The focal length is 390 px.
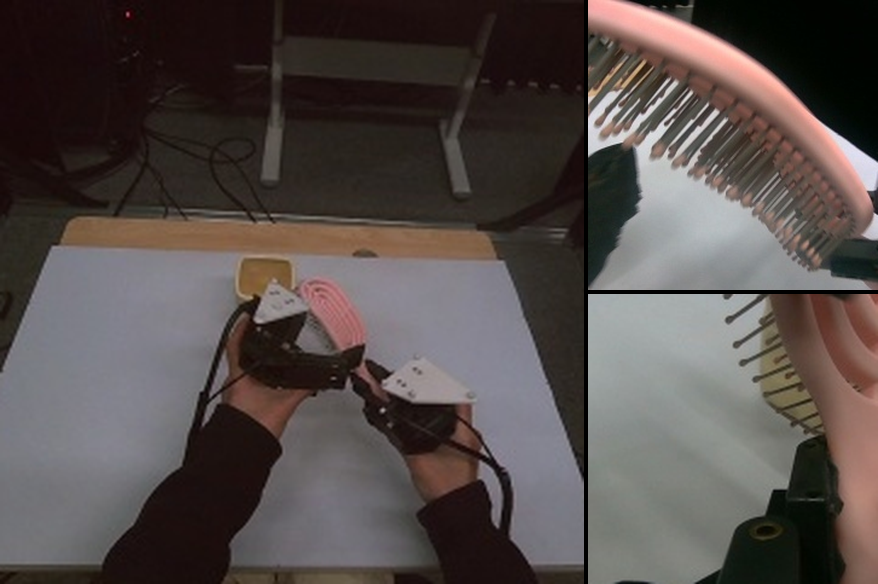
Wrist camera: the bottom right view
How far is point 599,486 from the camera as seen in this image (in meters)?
0.26

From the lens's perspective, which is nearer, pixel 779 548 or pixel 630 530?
pixel 779 548

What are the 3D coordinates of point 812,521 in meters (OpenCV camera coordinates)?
(0.015, 0.016, 0.075)

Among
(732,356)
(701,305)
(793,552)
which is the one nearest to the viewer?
(793,552)

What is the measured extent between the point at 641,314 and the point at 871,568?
0.39 metres

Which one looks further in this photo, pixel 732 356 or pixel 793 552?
pixel 732 356

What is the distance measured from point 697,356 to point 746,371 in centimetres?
4.7

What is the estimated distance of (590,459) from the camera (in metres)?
0.28

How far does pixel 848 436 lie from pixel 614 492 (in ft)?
0.65

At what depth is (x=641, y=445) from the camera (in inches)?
11.31

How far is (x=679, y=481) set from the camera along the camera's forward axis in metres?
0.26

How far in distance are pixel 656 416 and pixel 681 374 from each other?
0.183ft

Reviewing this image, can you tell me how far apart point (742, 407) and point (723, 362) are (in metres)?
0.07

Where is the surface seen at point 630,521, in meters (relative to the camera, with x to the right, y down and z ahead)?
(-0.056, 0.047, 0.242)

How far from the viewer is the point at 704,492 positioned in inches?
10.10

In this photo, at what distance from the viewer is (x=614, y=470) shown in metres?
0.27

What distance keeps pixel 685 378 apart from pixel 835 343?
0.884 ft

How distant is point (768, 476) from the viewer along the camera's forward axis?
0.872 ft

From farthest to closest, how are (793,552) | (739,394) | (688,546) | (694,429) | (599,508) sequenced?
(739,394) → (694,429) → (599,508) → (688,546) → (793,552)

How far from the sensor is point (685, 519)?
0.24m

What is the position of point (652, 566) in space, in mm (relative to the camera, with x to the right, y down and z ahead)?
(-41, 68, 221)

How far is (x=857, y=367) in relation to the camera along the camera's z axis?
0.09 m
